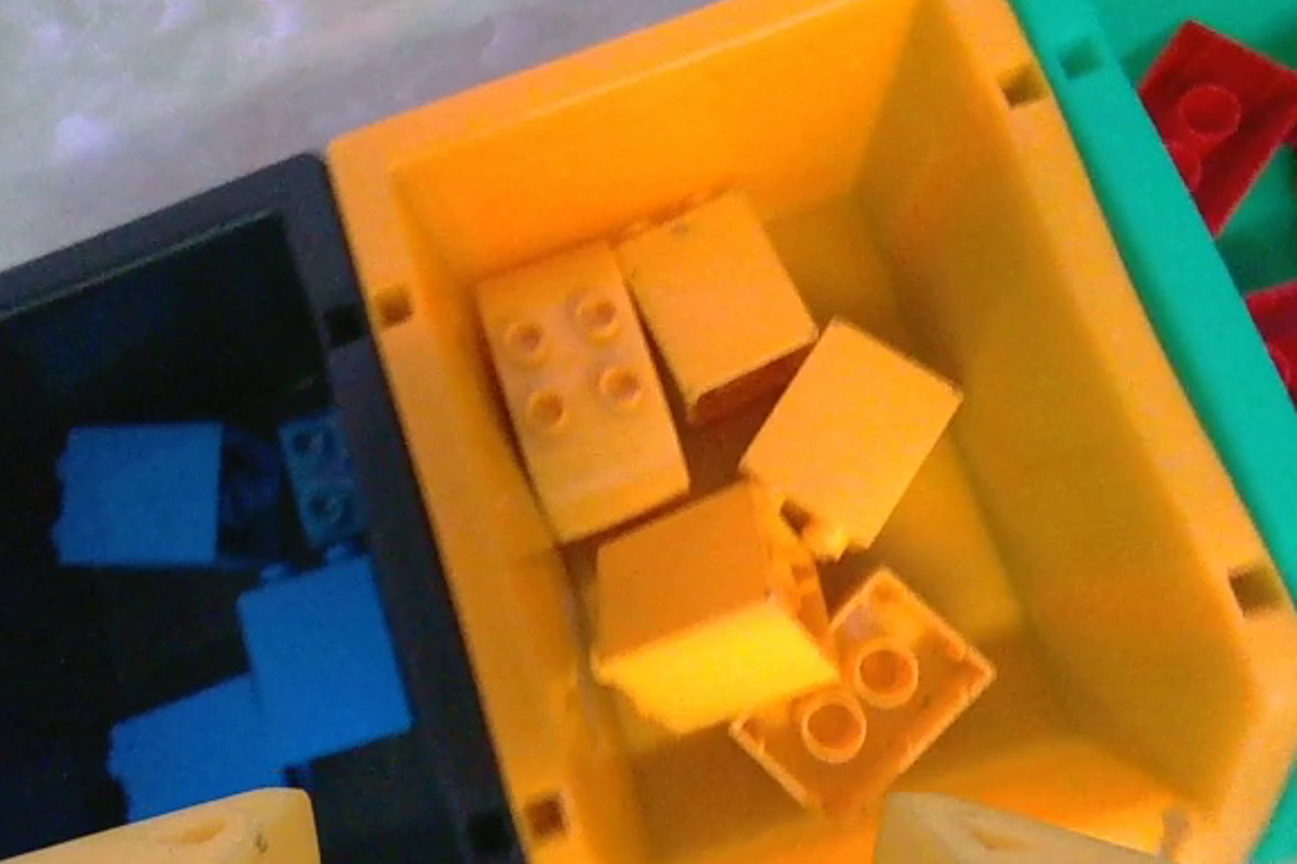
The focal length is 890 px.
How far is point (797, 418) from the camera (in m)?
0.19
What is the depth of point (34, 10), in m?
0.26
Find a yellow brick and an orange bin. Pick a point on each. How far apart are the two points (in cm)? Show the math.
Yellow brick: pixel (576, 373), depth ≈ 18.6 cm
Orange bin: pixel (867, 95), depth ≈ 18.0 cm
Difference in the image plane ≈ 8.2 cm
Depth difference = 18.6 − 18.0 = 0.6 cm
Total distance = √(difference in the image plane² + depth difference²) = √(8.2² + 0.6²) = 8.2 cm
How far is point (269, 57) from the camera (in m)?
0.25
